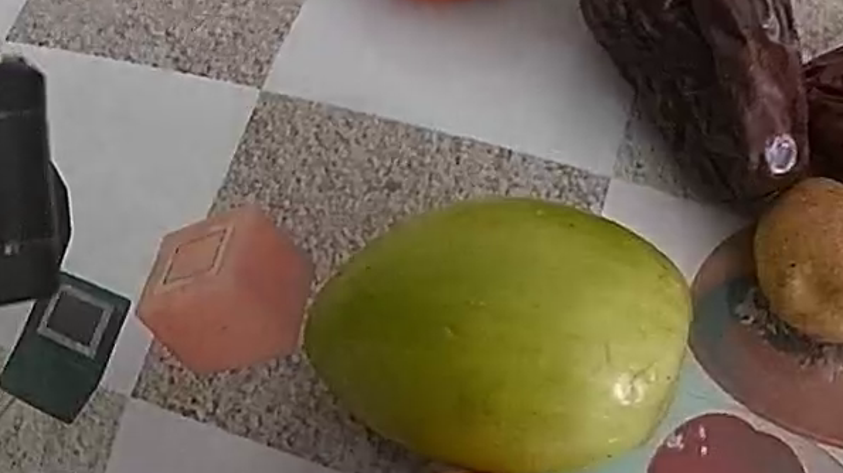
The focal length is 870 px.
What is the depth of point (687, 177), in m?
0.145
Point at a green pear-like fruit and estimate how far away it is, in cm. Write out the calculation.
Pixel: (505, 337)
Endpoints: (319, 293), (678, 373)
Size in the image = sqrt((678 - 319)^2 + (373 - 293)^2) = 368 px
Real size ≈ 4.9 cm
Distance from the camera = focal length * real size / size in the image = 870 * 4.9 / 368 = 11.6 cm
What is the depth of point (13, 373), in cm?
14.4
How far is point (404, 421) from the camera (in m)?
0.114
